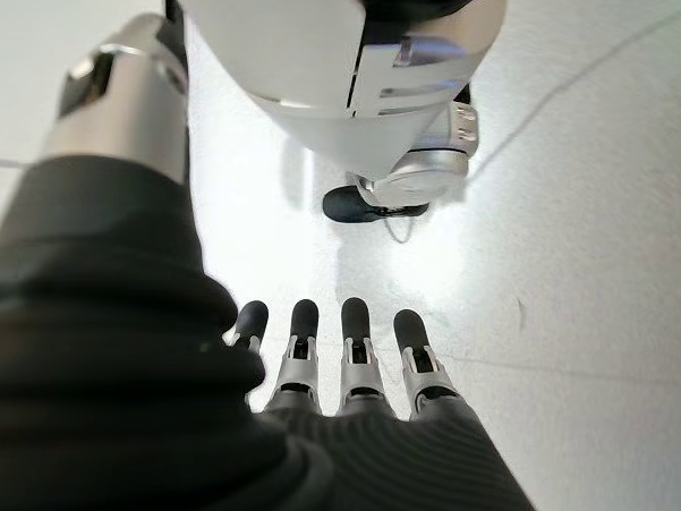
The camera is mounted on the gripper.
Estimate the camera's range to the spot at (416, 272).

62.7 cm

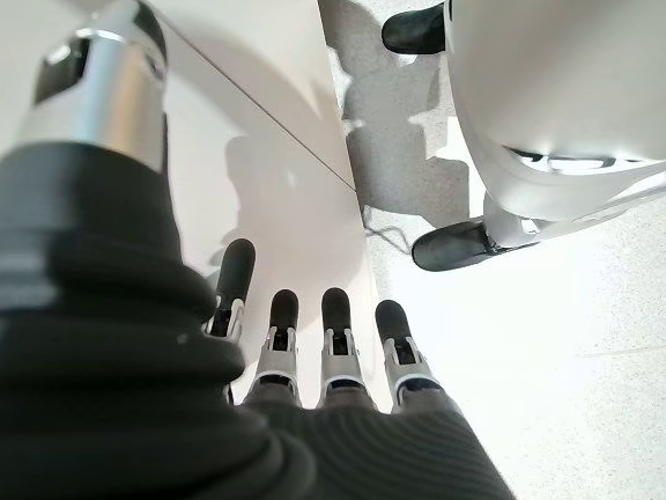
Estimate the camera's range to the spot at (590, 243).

55.2 cm

